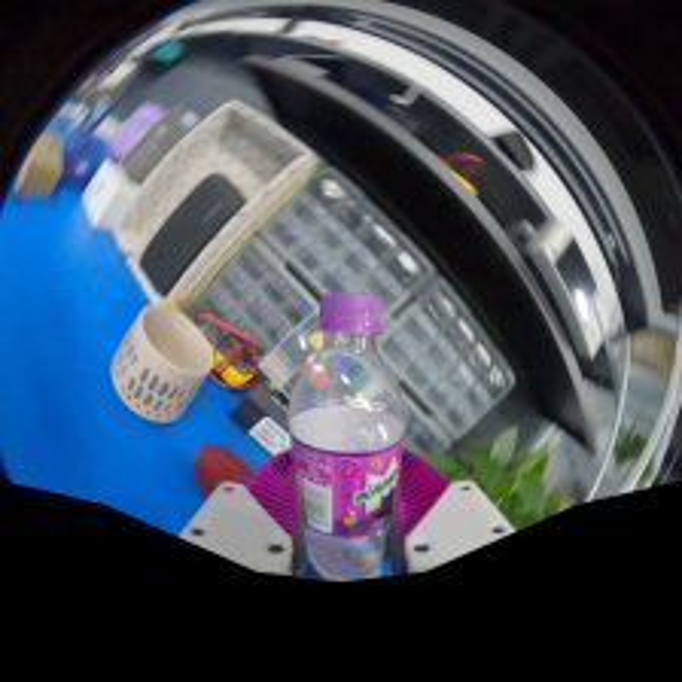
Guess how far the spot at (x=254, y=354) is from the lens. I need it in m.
I'd estimate 0.424 m.
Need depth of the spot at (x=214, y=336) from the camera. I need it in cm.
38.5 cm, roughly.
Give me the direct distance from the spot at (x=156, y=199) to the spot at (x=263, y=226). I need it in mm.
Roughly 260 mm.
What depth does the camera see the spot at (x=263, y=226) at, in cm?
It's 42.5 cm away.
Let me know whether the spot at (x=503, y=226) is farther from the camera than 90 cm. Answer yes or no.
No
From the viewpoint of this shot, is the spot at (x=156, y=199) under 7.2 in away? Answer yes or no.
No
